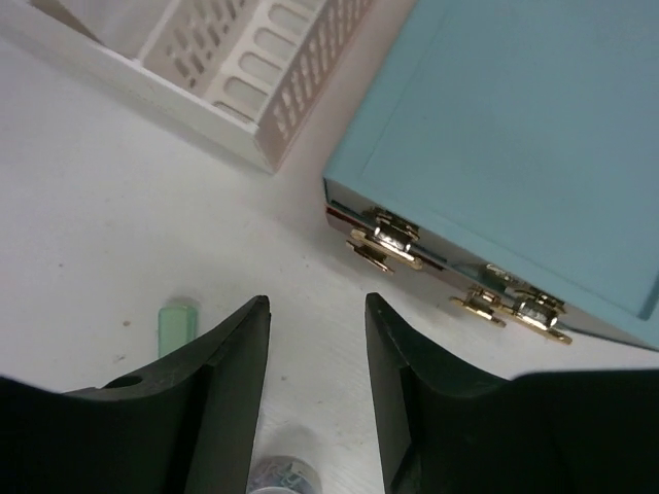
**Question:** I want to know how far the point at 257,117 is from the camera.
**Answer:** It's roughly 23.3 centimetres from the lens.

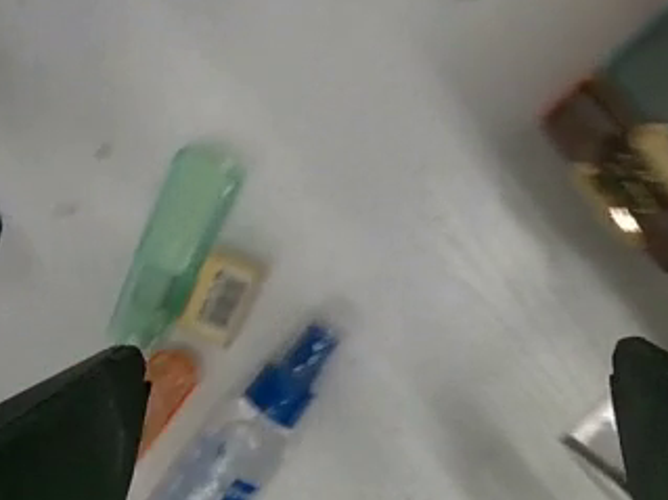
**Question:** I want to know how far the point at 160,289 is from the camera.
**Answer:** It's roughly 32.5 centimetres from the lens.

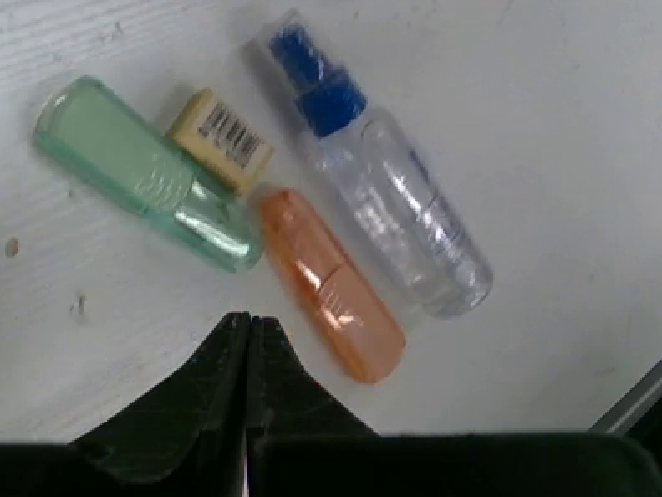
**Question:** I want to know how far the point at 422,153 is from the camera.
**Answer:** It's roughly 28.7 centimetres from the lens.

